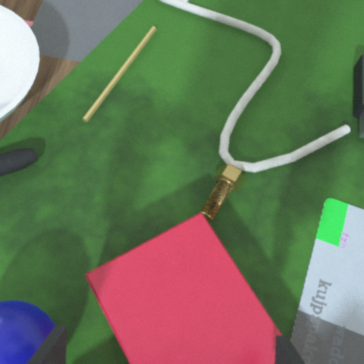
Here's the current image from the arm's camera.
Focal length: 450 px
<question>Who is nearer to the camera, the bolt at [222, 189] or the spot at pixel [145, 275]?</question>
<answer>I'd say the spot at pixel [145, 275].</answer>
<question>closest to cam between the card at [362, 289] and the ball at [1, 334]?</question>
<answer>The ball is in front.</answer>
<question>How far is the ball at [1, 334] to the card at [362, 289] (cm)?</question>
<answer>It's about 15.7 centimetres.</answer>
